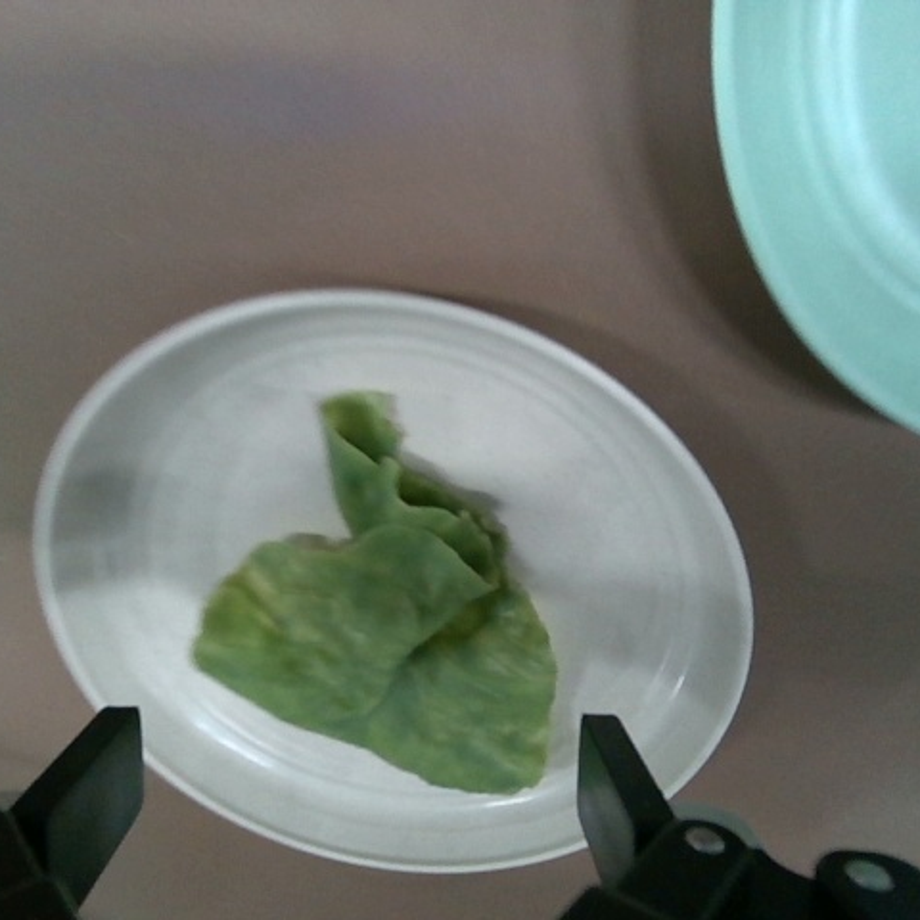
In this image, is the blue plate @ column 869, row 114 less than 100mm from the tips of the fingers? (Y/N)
N.
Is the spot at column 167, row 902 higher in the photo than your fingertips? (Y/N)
N.
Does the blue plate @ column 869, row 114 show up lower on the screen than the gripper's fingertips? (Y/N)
N.
